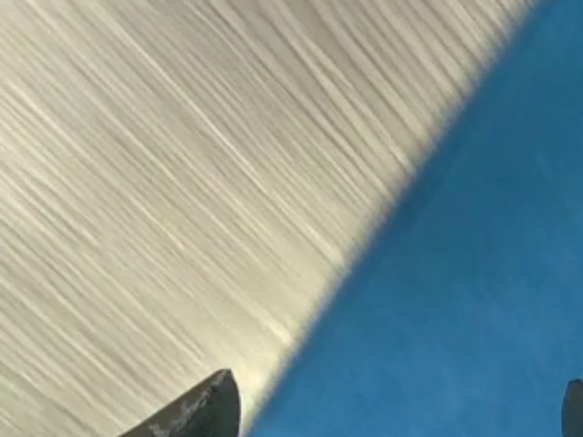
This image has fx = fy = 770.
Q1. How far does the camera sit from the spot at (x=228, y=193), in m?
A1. 0.235

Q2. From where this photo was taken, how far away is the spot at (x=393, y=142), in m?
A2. 0.229

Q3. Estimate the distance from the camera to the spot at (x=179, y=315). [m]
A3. 0.243

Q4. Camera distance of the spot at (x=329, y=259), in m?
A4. 0.237

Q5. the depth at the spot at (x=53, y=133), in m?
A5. 0.234

